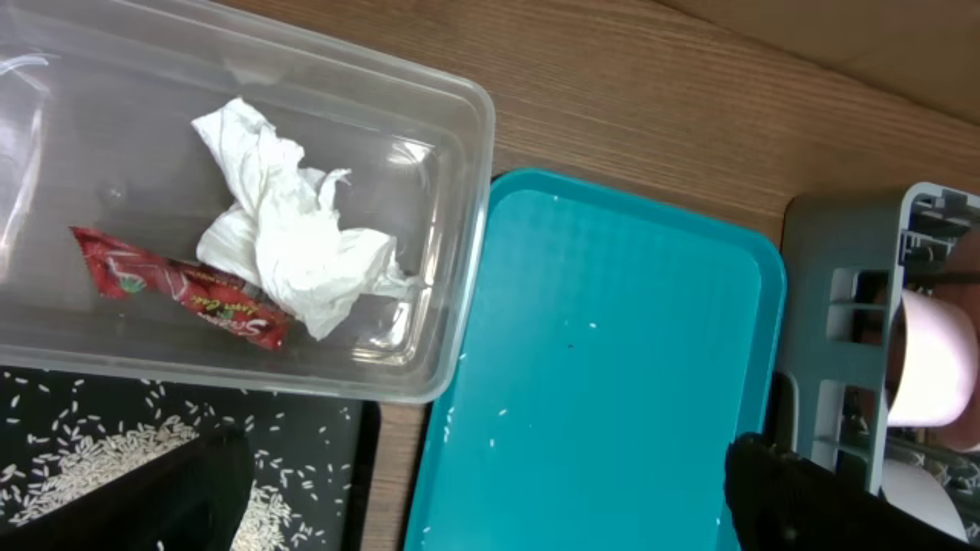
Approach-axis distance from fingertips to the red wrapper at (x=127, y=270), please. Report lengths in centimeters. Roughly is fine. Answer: Around 20 centimeters
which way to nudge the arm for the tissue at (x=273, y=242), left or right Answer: Left
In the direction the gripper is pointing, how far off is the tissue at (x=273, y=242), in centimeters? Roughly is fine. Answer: Around 21 centimeters
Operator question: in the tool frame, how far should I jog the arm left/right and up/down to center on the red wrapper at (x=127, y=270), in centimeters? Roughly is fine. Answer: 22 centimeters to the left and 6 centimeters down
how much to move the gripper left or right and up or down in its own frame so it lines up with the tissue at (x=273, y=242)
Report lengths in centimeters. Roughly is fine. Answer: 13 centimeters to the left and 4 centimeters down
